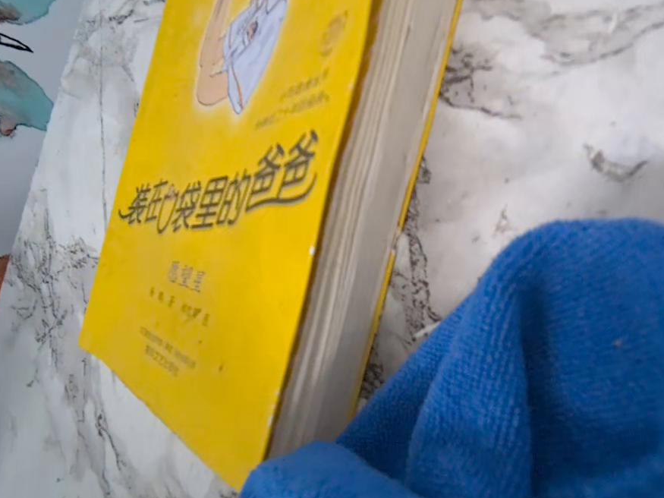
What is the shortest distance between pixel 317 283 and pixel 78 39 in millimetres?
303

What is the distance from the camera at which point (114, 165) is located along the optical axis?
0.287 meters

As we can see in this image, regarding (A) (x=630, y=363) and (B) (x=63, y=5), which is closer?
(A) (x=630, y=363)

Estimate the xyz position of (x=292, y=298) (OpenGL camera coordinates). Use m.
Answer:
(-0.008, -0.011, -0.123)

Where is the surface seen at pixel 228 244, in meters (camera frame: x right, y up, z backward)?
(-0.028, 0.000, -0.157)

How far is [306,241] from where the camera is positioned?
0.124m

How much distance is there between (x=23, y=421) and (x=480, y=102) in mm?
291

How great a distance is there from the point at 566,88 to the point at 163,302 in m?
0.138

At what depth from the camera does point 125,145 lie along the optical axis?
0.283 m

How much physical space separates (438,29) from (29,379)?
28.3cm

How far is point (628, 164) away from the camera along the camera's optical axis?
0.100 metres

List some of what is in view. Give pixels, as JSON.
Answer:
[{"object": "bunched-up blue cloth", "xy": [450, 471]}]

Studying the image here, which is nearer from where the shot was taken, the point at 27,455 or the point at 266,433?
the point at 266,433

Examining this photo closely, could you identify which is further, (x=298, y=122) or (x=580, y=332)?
(x=298, y=122)

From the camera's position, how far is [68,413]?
26.5 centimetres

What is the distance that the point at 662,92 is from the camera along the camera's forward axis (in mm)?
99

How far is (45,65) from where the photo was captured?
1.402 feet

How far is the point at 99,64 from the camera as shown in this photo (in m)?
0.328
